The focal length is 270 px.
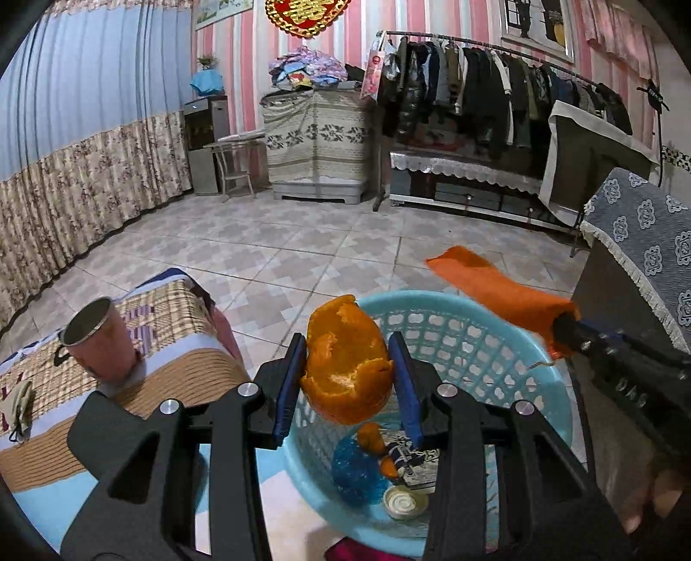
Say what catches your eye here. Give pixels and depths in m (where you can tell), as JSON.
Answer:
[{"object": "hollowed orange peel", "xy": [346, 367], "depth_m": 0.100}, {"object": "small round lid", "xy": [406, 501]}, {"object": "pink metal cup", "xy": [97, 341]}, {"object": "tiled floor", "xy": [277, 250], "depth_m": 1.396}, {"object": "clothes rack", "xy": [488, 78], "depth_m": 1.152}, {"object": "light-blue lattice basket", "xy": [471, 345], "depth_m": 0.274}]

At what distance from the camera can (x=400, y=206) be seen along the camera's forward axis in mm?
1955

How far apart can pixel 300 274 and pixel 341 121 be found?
1153 millimetres

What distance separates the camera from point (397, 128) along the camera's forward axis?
1.499 meters

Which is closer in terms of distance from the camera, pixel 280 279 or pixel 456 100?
pixel 280 279

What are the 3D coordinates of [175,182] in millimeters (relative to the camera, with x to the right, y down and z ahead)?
(-1790, -972, 2285)

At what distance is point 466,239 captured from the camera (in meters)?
1.506

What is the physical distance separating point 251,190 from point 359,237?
129.5cm

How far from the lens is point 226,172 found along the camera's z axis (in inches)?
90.21

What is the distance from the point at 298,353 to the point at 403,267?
46.49 inches

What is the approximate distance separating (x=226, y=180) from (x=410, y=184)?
1.689 meters

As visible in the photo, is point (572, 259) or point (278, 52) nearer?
point (572, 259)

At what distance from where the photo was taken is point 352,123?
63.99 inches

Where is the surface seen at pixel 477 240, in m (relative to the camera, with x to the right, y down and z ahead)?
(0.809, -0.208, 1.493)

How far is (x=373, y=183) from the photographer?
2.016 metres

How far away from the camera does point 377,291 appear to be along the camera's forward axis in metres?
1.102

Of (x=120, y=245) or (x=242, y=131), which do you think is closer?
(x=120, y=245)

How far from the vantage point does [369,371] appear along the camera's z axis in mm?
93
